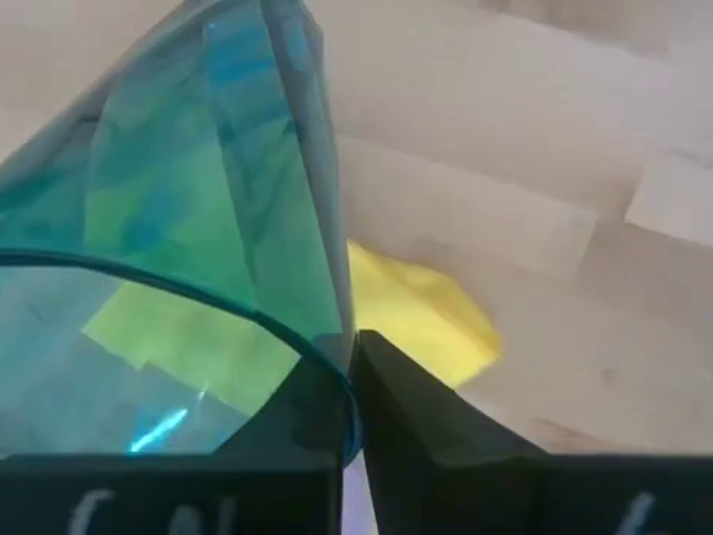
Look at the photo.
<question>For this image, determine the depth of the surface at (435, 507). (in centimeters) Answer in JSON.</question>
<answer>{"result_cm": 6.0}</answer>
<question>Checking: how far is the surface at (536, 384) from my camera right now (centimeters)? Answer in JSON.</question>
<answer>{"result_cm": 34.1}</answer>
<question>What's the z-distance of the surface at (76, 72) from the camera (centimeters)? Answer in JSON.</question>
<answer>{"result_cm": 30.3}</answer>
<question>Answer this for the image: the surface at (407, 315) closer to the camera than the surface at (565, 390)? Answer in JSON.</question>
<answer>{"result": true}</answer>
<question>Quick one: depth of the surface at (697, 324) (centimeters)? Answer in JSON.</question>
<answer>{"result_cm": 33.3}</answer>
